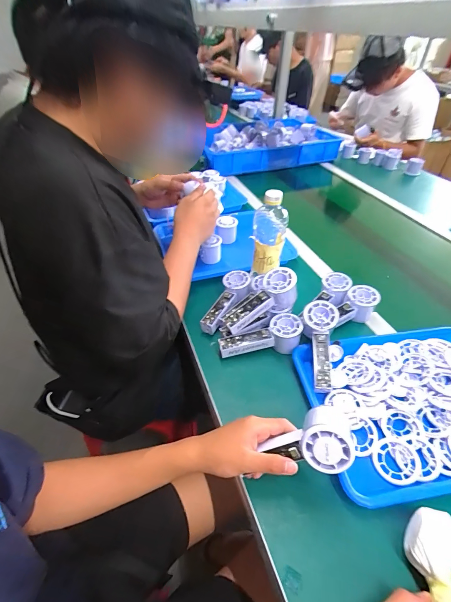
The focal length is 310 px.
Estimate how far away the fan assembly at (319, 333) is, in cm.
53.3
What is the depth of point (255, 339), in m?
0.535
